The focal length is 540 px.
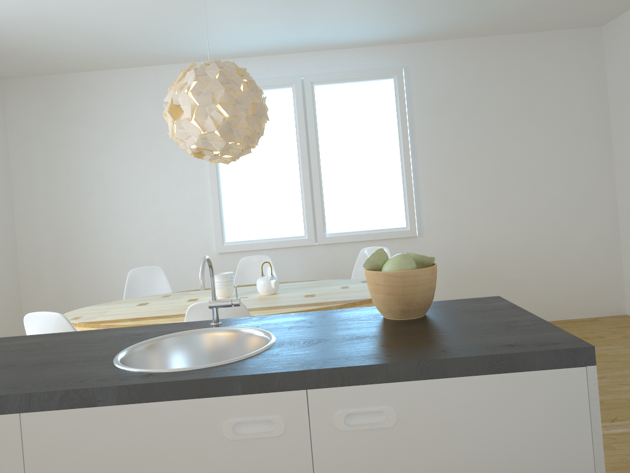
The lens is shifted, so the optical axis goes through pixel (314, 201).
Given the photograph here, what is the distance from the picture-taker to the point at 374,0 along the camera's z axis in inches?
154

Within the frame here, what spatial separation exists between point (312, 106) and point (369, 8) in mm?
1223

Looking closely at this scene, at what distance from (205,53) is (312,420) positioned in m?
4.27

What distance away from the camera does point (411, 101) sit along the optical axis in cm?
511

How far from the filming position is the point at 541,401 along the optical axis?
1.12 m

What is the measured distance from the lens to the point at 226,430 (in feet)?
3.70

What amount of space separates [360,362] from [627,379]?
310 cm

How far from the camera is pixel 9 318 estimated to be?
16.2 feet

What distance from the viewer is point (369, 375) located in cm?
113

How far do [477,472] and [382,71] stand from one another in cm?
433

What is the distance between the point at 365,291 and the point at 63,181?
3329 millimetres

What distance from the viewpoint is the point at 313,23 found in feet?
14.1

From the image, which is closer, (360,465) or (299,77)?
(360,465)

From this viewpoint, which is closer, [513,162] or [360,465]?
[360,465]

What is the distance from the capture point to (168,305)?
3.42 meters

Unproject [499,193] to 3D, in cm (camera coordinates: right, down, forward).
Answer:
(173, -8, 510)

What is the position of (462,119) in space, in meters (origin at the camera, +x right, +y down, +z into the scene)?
(1.39, -0.78, 5.10)

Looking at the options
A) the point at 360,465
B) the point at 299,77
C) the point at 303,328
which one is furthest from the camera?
the point at 299,77

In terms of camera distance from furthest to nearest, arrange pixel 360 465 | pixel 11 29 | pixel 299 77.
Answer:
1. pixel 299 77
2. pixel 11 29
3. pixel 360 465

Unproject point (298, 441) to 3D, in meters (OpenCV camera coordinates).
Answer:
(-0.03, 0.50, 1.13)

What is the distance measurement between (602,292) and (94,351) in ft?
16.1

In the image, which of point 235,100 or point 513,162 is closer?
point 235,100

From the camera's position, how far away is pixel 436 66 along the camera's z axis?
511 centimetres
